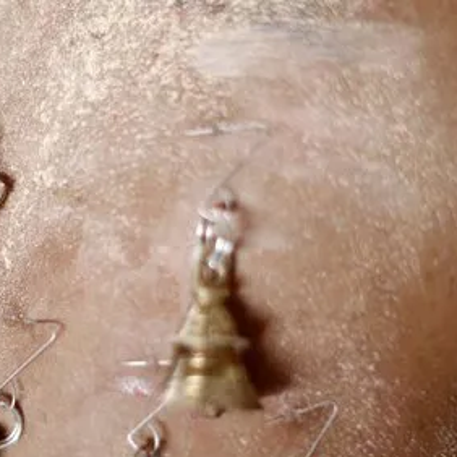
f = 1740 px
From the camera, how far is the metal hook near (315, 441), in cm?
Seen from the camera, the metal hook near (315, 441) lies at a depth of 31.0 cm.

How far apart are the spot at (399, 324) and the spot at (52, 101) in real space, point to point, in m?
As the crow flies, the spot at (399, 324) to the spot at (52, 101) is 0.074 m.

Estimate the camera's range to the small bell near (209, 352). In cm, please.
From where the picture was taken, the small bell near (209, 352) is about 29.6 cm away.

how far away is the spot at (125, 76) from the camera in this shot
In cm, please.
Measured from the camera, the spot at (125, 76) is 31.0 cm away.

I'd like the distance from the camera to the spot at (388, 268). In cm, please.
The spot at (388, 268) has a depth from the camera of 30.2 cm.

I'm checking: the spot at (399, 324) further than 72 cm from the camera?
No

